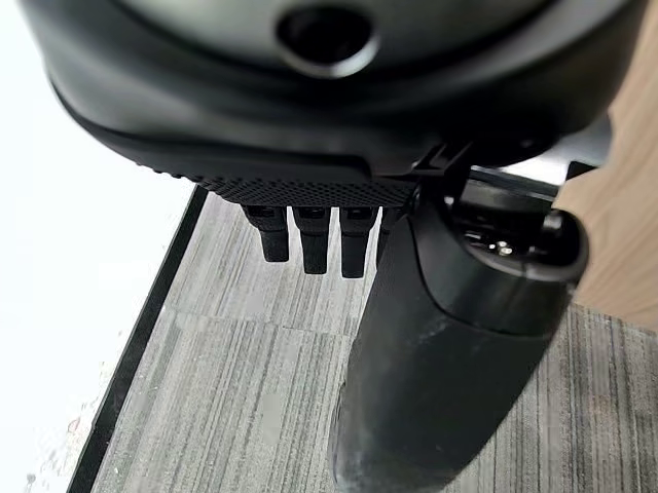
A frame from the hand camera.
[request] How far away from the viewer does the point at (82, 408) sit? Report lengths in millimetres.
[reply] Approx. 485 mm
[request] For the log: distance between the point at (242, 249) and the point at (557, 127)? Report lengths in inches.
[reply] Approx. 22.7 in
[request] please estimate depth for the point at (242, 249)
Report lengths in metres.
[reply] Approx. 0.581 m
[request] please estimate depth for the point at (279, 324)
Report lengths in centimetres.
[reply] Approx. 51.4 cm
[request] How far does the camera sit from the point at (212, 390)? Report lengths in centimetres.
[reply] Approx. 49.5 cm
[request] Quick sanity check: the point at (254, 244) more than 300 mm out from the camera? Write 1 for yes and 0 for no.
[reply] 1
